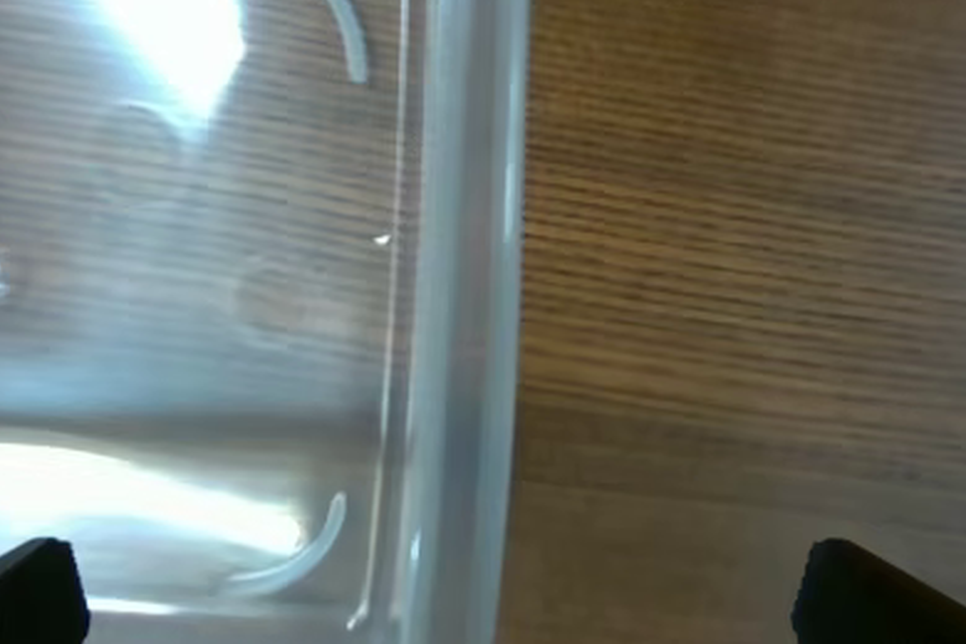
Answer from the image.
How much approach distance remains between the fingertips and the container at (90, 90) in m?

0.091 metres

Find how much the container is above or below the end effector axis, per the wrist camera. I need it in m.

Up 0.038 metres

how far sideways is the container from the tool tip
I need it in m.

Left 0.071 metres

